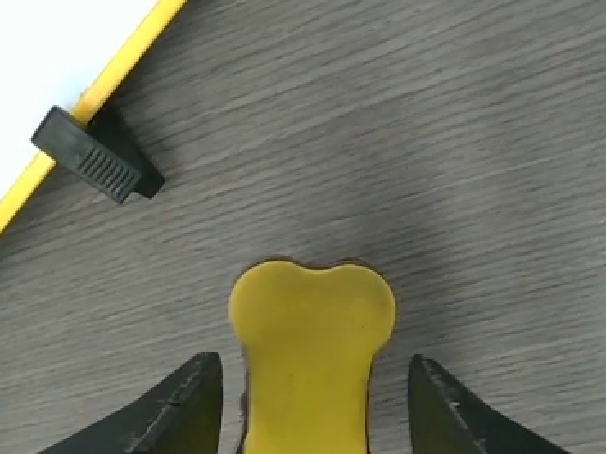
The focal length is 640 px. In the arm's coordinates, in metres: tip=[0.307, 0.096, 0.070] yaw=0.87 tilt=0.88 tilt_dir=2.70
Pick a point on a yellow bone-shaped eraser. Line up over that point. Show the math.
Yellow bone-shaped eraser: pixel (310, 326)
Spot straight below the gripper: (313, 371)
Error right in the image ≈ 0.003 m
Error up in the image ≈ 0.012 m
Image right, in the arm's axes = (cos(yaw), sin(yaw)) = (cos(0.87), sin(0.87)) = (0.645, 0.764)
Image up, in the arm's axes = (-sin(yaw), cos(yaw)) = (-0.764, 0.645)
Move = error right * image right + error up * image up = 0.003 * (0.645, 0.764) + 0.012 * (-0.764, 0.645) = (-0.007, 0.010) m
New position = tip + move = (0.307, 0.096) + (-0.007, 0.010) = (0.300, 0.106) m
Length of the move = sqrt((-0.007)^2 + 0.010^2) = 0.012 m
Already lined up (within 0.02 m)? 0.012 < 0.02, so yes
